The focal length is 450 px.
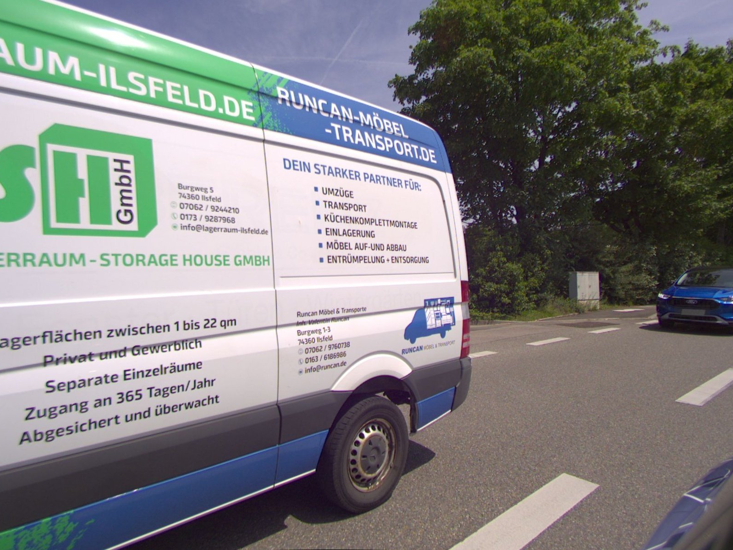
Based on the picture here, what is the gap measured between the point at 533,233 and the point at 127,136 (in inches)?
645

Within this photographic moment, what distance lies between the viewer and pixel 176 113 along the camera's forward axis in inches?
81.4

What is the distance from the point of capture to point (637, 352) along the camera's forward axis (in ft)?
28.8

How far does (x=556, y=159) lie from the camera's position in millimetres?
17031

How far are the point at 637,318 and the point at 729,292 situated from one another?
323cm

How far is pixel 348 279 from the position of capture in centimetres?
278

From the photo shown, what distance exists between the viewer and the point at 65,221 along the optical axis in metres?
1.71

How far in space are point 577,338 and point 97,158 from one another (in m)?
10.7

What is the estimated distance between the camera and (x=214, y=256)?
2102 millimetres

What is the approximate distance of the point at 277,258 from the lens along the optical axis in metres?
2.43

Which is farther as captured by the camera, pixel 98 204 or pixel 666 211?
pixel 666 211

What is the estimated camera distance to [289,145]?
2.54 m

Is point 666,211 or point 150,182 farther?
point 666,211

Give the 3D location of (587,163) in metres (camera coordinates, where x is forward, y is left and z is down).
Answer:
(18.51, -8.61, -4.22)

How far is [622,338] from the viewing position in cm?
1052

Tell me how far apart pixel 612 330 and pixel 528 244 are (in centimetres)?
512

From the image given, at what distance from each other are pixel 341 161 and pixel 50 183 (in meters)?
1.60

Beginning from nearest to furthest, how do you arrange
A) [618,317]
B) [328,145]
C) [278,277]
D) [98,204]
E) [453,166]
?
[98,204] → [278,277] → [328,145] → [453,166] → [618,317]

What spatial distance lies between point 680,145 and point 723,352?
13.6 metres

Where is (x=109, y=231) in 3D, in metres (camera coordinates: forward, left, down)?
(1.84, 1.09, -0.18)

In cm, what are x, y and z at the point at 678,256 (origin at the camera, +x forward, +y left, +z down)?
(2033, -1314, -74)

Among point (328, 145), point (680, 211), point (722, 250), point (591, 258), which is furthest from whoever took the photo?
point (722, 250)

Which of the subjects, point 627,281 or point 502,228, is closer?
point 502,228
